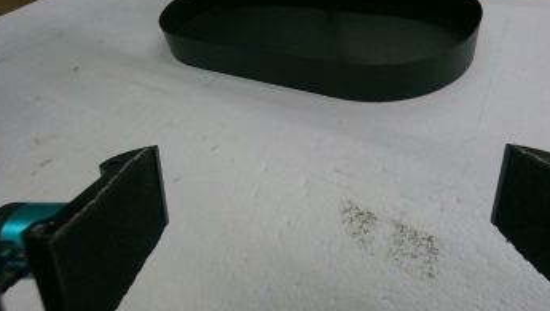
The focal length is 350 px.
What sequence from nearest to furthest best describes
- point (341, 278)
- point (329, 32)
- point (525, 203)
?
1. point (525, 203)
2. point (341, 278)
3. point (329, 32)

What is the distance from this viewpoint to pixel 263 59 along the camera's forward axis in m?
0.26

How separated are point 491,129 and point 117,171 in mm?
204

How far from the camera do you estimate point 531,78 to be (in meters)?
0.22

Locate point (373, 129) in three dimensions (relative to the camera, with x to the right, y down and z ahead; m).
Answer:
(0.063, -0.016, 0.218)

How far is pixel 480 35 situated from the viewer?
0.893 feet

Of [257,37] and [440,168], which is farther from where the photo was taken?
[257,37]

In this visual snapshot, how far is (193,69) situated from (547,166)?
0.29 m

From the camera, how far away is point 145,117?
0.896 ft

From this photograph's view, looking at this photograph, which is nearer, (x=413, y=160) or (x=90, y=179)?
(x=413, y=160)

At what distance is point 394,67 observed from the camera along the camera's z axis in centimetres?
21.5

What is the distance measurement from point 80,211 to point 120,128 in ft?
0.73

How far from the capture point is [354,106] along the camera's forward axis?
9.32 inches

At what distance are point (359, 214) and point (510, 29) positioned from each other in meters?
0.22

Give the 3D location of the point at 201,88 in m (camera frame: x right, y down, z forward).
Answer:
(-0.060, -0.056, 0.289)

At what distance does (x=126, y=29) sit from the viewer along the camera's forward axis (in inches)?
16.25

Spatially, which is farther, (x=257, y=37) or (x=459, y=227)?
(x=257, y=37)

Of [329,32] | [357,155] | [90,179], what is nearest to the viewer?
[357,155]

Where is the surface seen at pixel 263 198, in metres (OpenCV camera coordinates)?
(-0.006, 0.024, 0.195)

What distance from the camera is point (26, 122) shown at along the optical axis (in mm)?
301

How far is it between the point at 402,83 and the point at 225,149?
0.407ft

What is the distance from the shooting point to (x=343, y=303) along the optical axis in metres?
0.15

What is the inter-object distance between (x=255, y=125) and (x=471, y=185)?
0.14m
